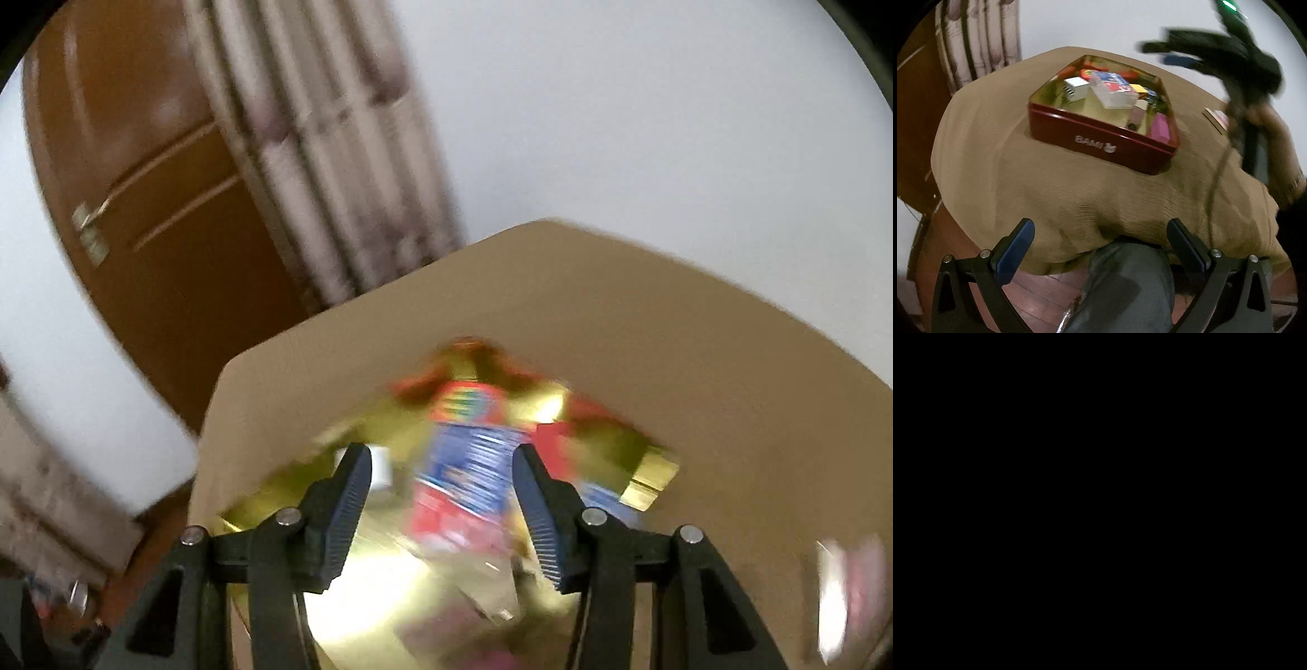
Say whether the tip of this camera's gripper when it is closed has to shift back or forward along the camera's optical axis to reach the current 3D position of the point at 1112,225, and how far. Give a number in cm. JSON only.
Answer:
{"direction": "forward", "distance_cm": 2.8}

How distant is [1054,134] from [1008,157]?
6.4 centimetres

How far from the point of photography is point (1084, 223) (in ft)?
0.499

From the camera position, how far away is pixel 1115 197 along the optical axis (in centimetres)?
16.7

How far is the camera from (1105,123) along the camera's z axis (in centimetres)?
14.4

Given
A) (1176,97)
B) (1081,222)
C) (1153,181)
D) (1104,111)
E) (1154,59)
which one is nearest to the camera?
(1081,222)

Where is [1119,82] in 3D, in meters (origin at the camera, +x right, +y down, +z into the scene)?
(0.033, -0.159, 0.237)

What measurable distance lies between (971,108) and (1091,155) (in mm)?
245

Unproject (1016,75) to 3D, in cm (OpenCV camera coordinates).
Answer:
(-19.8, -23.4, 28.0)

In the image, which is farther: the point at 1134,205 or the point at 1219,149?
the point at 1219,149

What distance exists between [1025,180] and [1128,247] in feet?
0.492

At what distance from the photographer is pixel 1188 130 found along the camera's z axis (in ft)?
0.910

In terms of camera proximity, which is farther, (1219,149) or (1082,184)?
(1219,149)

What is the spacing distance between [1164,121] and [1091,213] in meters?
0.158

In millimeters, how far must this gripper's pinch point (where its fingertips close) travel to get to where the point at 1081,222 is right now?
31

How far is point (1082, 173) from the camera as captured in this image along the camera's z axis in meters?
0.173

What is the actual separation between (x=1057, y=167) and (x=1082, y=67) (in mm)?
253

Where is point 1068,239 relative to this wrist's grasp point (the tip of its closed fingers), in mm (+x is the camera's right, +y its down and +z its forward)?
(-32, 31, 20)

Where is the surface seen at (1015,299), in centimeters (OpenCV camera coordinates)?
(-38.8, 56.6, 48.0)

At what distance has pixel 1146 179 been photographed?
18.7cm

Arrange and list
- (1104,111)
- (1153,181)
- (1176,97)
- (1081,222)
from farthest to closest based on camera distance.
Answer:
(1176,97) > (1104,111) > (1153,181) > (1081,222)

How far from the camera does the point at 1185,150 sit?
0.237m

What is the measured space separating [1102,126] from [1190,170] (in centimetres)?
15.5

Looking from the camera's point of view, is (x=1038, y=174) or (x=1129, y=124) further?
(x=1129, y=124)

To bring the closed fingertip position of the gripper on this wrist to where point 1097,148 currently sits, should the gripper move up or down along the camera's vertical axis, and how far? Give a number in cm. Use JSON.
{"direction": "up", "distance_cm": 6.4}

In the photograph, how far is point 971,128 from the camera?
0.585 ft

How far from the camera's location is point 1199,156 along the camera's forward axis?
23.8 centimetres
